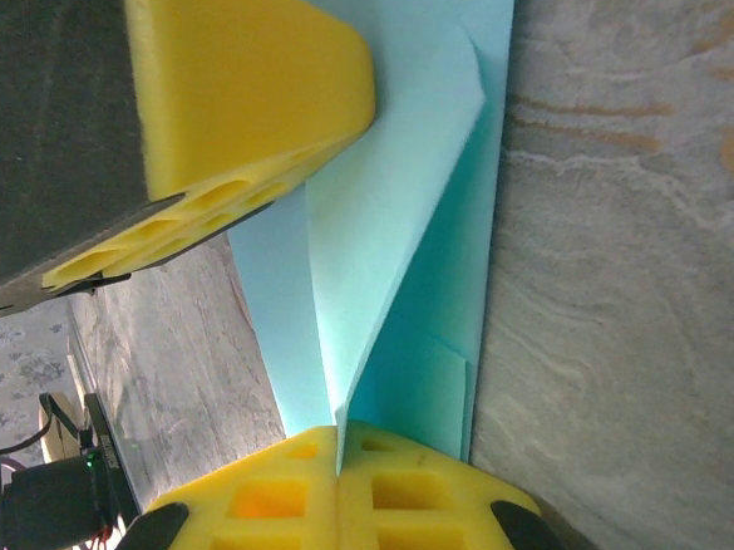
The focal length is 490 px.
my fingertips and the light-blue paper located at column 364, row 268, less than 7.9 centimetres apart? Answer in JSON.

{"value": true}

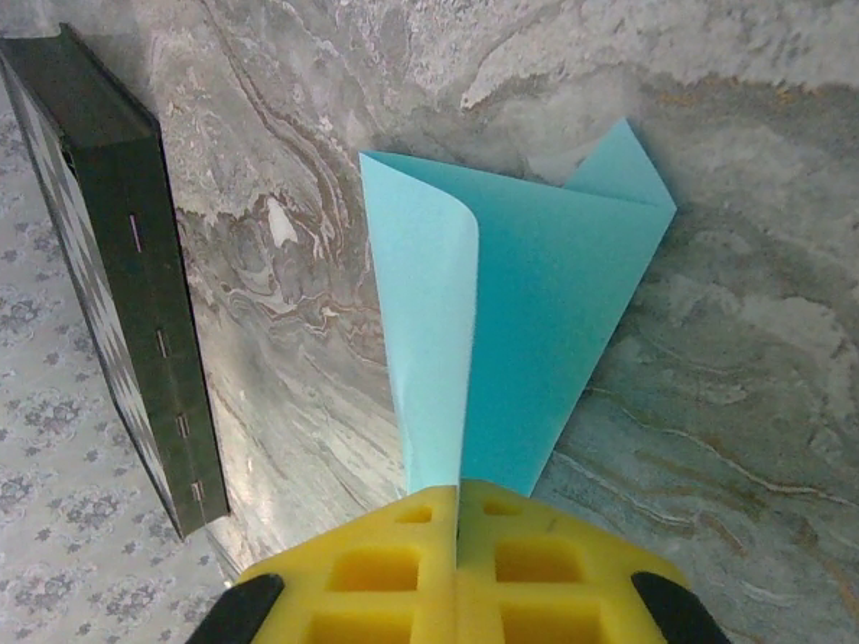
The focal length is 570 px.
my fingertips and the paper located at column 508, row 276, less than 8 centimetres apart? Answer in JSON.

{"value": true}

